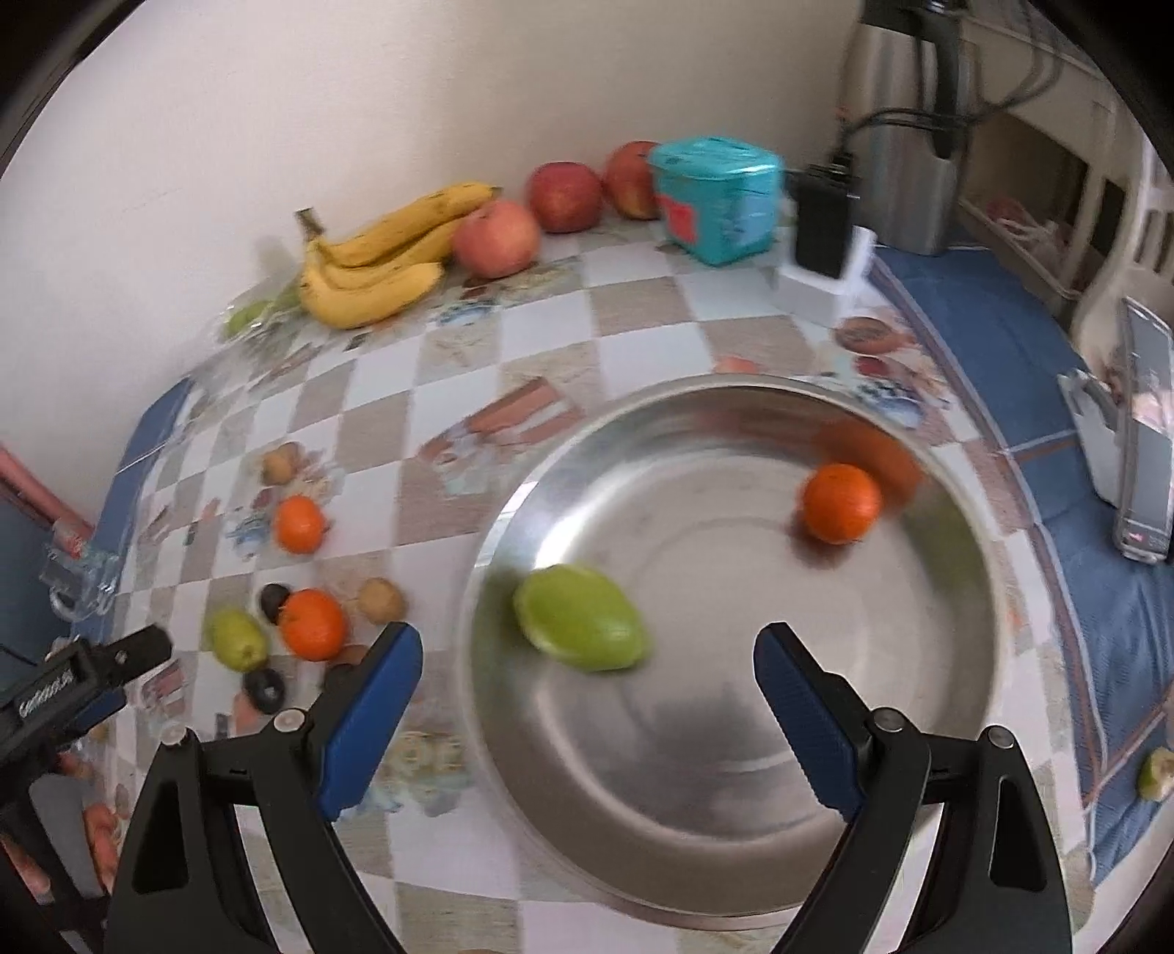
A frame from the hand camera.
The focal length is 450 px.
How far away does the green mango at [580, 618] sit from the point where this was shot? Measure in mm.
163mm

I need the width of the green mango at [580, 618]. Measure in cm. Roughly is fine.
4cm

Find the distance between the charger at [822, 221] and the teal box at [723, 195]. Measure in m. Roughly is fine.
0.08m

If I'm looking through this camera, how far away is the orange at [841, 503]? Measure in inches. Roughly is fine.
6in

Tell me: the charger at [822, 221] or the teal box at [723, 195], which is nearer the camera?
the charger

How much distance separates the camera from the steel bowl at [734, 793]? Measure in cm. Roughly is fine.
15cm

